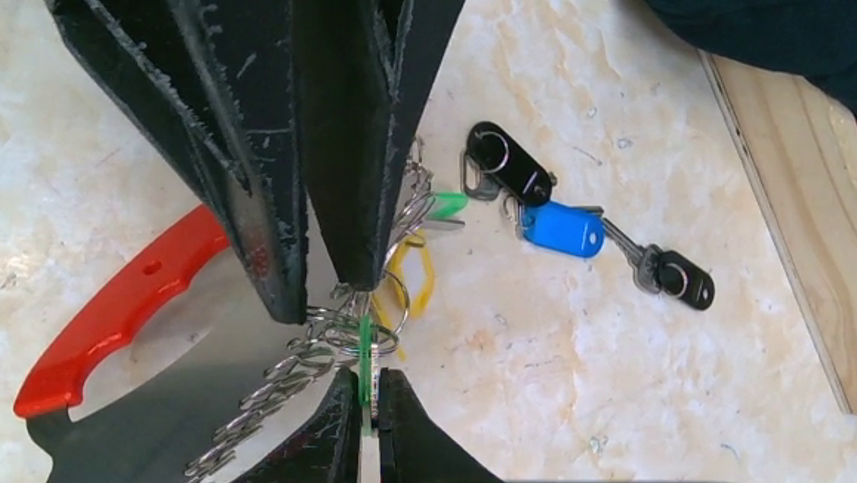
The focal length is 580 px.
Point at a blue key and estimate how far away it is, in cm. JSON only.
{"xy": [561, 228], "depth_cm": 27.6}
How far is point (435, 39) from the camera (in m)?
0.10
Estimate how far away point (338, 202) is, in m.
0.13
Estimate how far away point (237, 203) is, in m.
0.12
